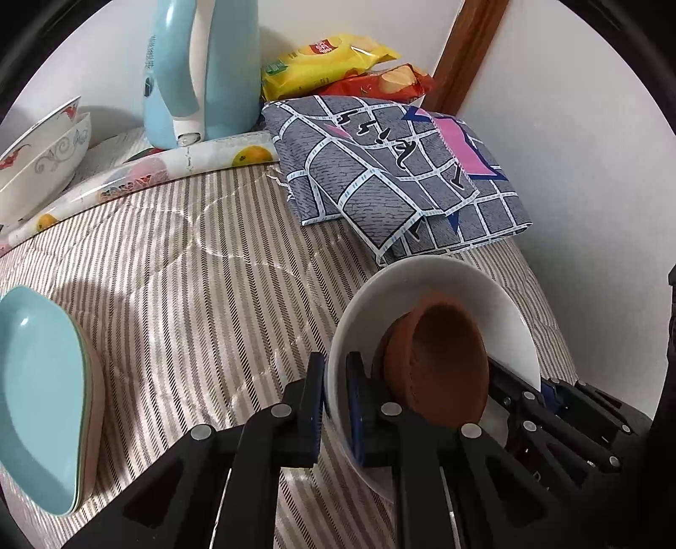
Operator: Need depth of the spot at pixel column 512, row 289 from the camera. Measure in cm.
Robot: 23.1 centimetres
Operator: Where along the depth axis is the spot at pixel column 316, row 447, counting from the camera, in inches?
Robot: 2.7 inches
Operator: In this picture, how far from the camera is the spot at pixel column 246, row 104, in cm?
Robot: 21.4 centimetres
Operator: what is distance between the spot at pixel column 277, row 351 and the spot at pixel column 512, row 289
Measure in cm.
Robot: 24.2 centimetres
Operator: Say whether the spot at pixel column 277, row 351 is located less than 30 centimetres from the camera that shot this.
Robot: yes
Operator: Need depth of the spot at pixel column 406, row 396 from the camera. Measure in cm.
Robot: 9.2 centimetres
